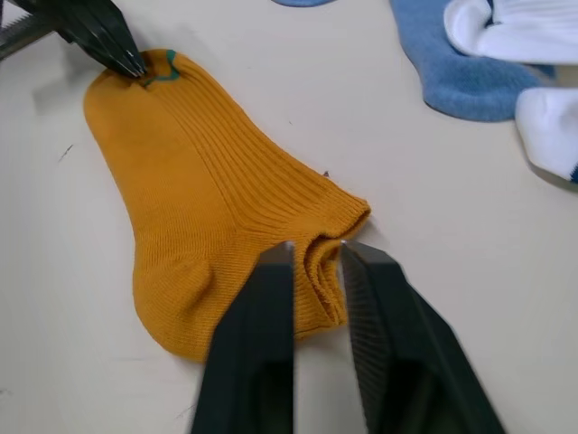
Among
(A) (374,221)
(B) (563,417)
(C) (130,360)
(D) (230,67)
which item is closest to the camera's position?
(B) (563,417)

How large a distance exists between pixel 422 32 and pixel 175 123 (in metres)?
0.17

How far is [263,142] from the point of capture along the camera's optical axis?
177 mm

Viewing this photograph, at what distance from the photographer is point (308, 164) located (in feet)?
0.57

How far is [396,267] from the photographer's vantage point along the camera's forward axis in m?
0.08

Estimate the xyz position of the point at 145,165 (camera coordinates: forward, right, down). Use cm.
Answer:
(17.9, -7.3, -2.5)

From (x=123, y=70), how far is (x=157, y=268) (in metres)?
0.14

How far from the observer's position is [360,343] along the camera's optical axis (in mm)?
78

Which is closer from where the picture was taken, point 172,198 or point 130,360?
point 130,360

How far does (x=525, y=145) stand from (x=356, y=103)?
8.7 centimetres

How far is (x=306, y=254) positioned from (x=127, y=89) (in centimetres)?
16.5

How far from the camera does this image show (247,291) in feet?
0.24

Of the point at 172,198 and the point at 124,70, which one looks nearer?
the point at 172,198

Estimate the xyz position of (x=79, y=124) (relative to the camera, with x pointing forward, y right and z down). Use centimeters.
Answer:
(21.5, -12.9, -5.6)

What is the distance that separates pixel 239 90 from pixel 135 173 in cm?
8.3

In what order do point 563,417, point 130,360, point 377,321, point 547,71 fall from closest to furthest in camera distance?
point 377,321 < point 563,417 < point 130,360 < point 547,71

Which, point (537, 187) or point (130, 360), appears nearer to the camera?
point (130, 360)

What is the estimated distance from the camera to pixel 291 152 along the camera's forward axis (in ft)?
0.59

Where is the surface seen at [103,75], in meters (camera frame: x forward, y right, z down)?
(0.225, -0.120, -0.090)

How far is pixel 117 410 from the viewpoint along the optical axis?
114mm

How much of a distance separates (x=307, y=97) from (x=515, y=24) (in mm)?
133

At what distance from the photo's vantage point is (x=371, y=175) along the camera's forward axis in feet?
0.54

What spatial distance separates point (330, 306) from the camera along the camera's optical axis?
11.4 cm
